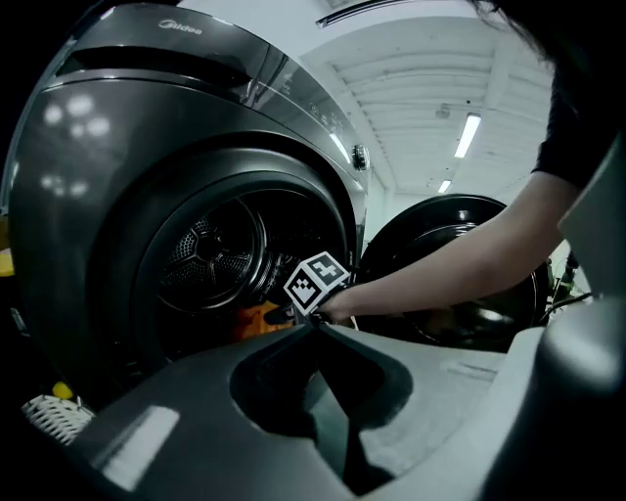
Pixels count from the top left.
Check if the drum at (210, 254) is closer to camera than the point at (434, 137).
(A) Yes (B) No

A

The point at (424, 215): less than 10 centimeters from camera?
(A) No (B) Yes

A

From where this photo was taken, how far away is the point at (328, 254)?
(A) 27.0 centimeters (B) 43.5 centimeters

A

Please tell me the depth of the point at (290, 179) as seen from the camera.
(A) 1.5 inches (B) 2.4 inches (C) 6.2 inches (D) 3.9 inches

C

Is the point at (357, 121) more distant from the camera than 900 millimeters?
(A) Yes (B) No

A

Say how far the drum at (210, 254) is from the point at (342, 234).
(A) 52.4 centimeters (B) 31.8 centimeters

A

